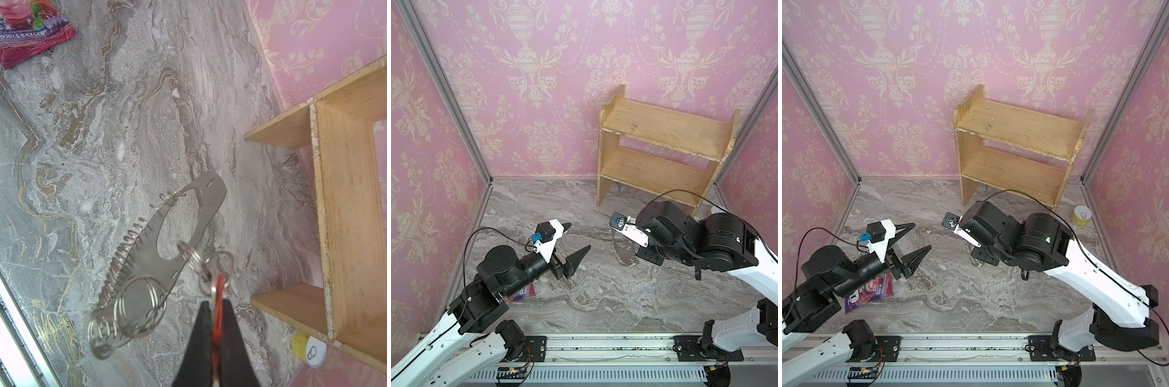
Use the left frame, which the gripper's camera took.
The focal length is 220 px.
### How far is the surface at (21, 352) located from the surface at (272, 128)?
About 583 millimetres

### In this picture, how far from the camera is the surface at (296, 120)?
About 439 millimetres

### Please tell me whether the surface at (77, 365) or the surface at (325, 26) is farther from the camera.
The surface at (325, 26)

### The surface at (296, 120) from the surface at (78, 74), distance?
About 432 millimetres

### What's the camera's distance to the surface at (272, 128)?
About 488 millimetres

### Which one is less deep in the scene, the surface at (185, 305) or the surface at (21, 352)?
The surface at (21, 352)

